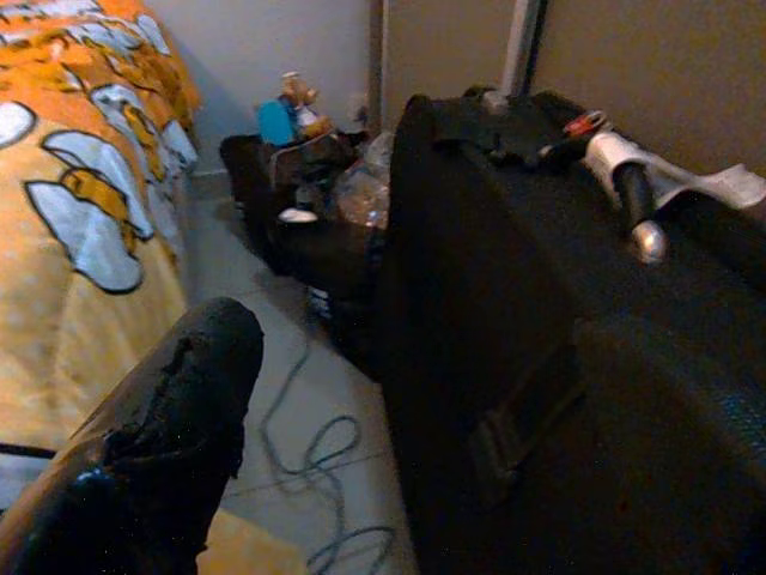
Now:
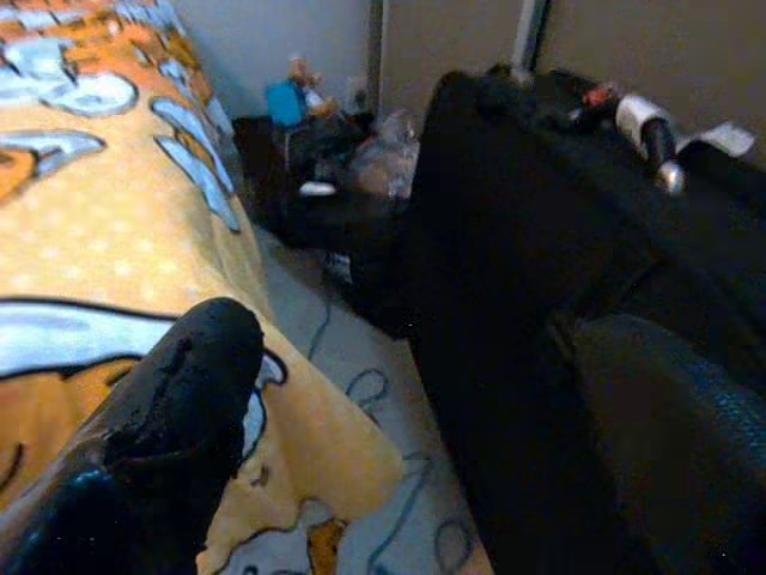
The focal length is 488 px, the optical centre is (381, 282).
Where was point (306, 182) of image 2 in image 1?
[288, 208]
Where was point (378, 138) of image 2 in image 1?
[363, 162]
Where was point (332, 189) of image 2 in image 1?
[312, 217]
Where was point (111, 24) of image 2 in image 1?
[55, 46]
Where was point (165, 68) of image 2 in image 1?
[102, 94]
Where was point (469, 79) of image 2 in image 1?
[430, 105]
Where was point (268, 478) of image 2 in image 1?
out of view
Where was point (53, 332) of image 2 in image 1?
out of view
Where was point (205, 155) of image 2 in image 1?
[111, 196]
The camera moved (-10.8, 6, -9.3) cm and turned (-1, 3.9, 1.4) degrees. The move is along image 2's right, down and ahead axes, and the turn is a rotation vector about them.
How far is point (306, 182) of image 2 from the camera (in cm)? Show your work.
In image 1: (288, 208)
Lens distortion: small
Without the rotation = (288, 208) rotated by (1, -3.9, -1.4) degrees = (251, 201)
Disparity in x = 251 − 306 = -55 px
Pixels from centre = 251 − 381 = -130 px
Depth = (focal length × move right − pixels from centre × move ahead) ÷ disparity = (488 × (-10.8) − (-130) × (-9.3)) ÷ (-55) = (-5270.4 − 1209) ÷ (-55) = -6479.4 ÷ (-55) = 117.8 cm
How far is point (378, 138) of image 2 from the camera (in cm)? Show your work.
In image 1: (363, 162)
Lens distortion: small
Without the rotation = (363, 162) rotated by (1, -3.9, -1.4) degrees = (326, 153)
Disparity in x = 326 − 378 = -52 px
Pixels from centre = 326 − 381 = -55 px
Depth = (focal length × move right − pixels from centre × move ahead) ÷ disparity = (488 × (-10.8) − (-55) × (-9.3)) ÷ (-52) = (-5270.4 − 511.5) ÷ (-52) = -5781.9 ÷ (-52) = 111.2 cm
